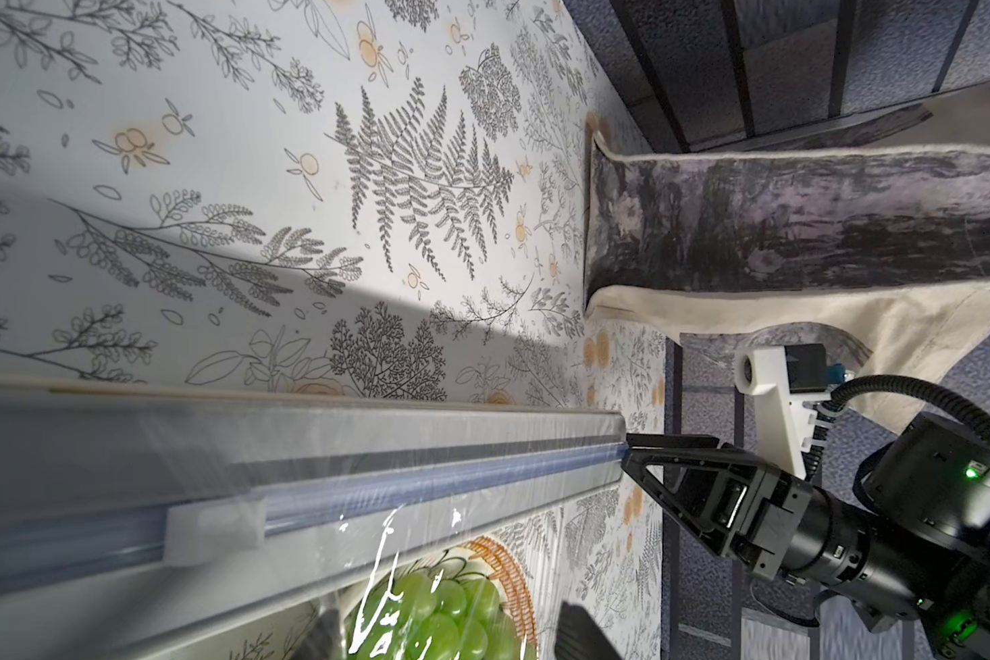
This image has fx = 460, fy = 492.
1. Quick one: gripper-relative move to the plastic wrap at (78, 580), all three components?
0.067 m left / 0.018 m up / 0.005 m back
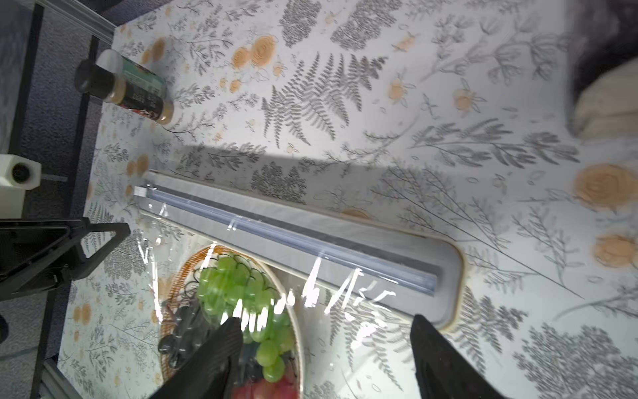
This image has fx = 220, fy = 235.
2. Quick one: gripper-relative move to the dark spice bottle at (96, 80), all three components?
0.294 m left / 0.089 m up / 0.256 m forward
